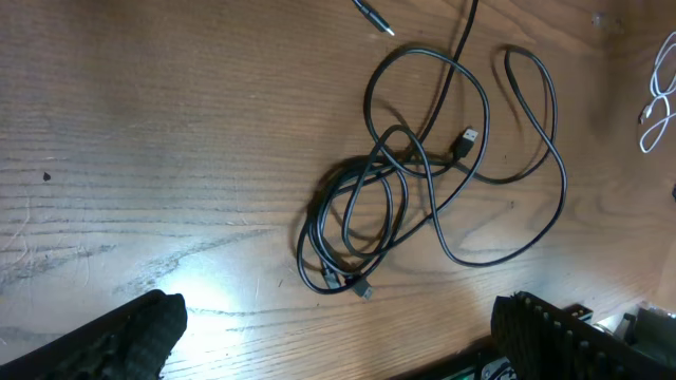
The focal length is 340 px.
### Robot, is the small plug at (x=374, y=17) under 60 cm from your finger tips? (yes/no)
Yes

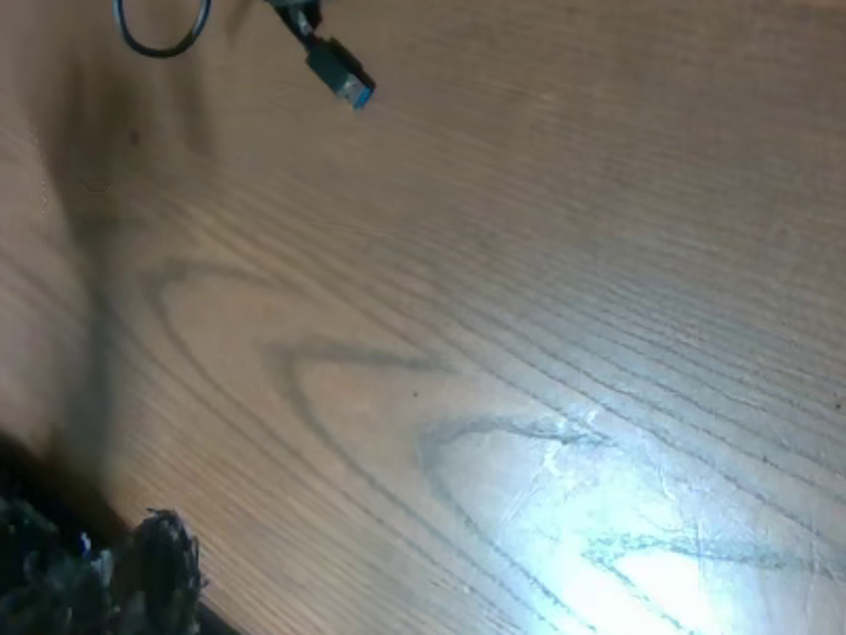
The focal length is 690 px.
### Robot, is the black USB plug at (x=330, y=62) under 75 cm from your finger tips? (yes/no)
Yes

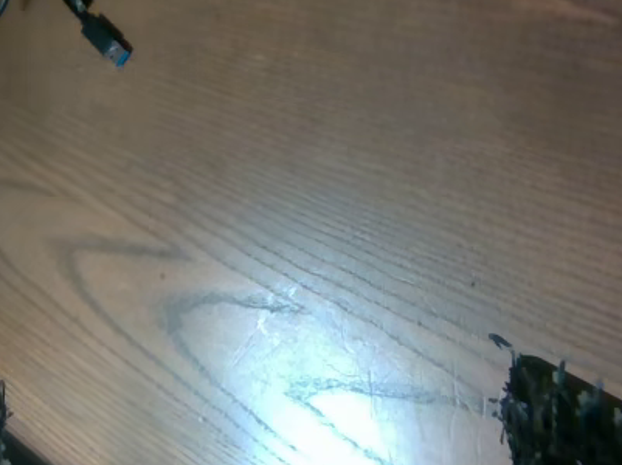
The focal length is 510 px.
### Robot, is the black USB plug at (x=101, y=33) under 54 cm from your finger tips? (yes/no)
Yes

